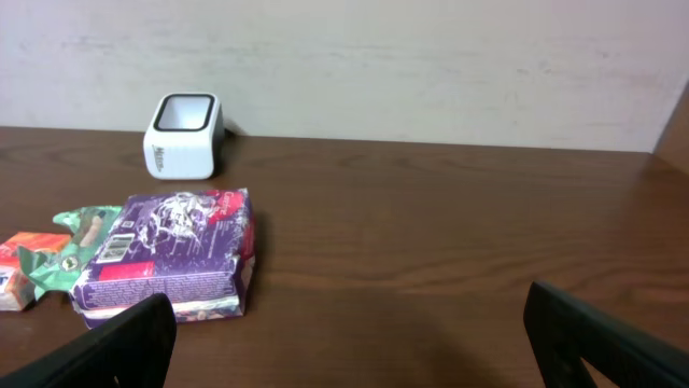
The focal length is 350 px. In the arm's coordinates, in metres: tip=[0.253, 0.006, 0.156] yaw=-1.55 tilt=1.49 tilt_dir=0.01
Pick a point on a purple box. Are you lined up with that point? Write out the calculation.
Purple box: pixel (176, 251)
Where the gripper would land if it went straight down: below the image
Offset right in the image: about -0.125 m
Offset up in the image: about 0.146 m
Image right, in the arm's axes = (cos(yaw), sin(yaw)) = (cos(-1.55), sin(-1.55)) = (0.021, -1.000)
Image up, in the arm's axes = (-sin(yaw), cos(yaw)) = (1.000, 0.021)
Move = offset right * image right + offset up * image up = -0.125 * (0.021, -1.000) + 0.146 * (1.000, 0.021) = (0.143, 0.128) m
New position = tip + move = (0.253, 0.006) + (0.143, 0.128) = (0.396, 0.134) m
Length of the move = sqrt(0.143^2 + 0.128^2) = 0.192 m
Lined up (within 0.02 m)? 0.192 >= 0.02, so no
